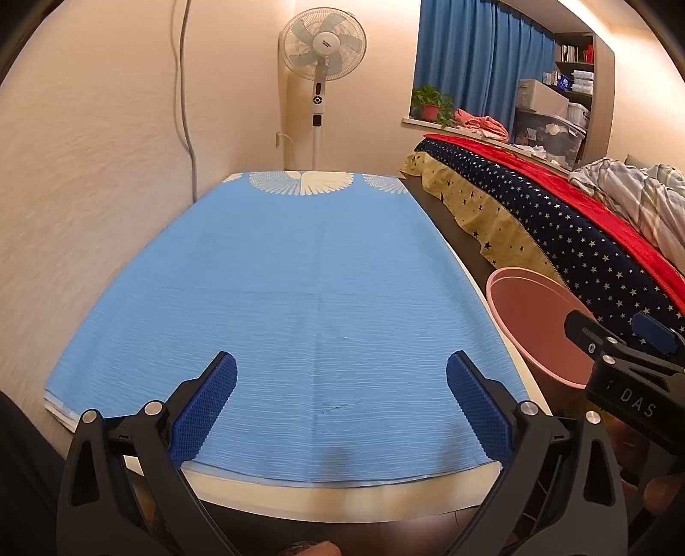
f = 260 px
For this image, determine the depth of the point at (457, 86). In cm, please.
roughly 174.9 centimetres
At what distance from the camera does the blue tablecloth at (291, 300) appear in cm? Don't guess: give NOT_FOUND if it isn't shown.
roughly 27.6 centimetres
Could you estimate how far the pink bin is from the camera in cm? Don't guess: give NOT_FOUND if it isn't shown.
roughly 39.8 centimetres
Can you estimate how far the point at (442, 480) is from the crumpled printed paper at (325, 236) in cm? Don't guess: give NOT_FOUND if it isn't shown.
NOT_FOUND
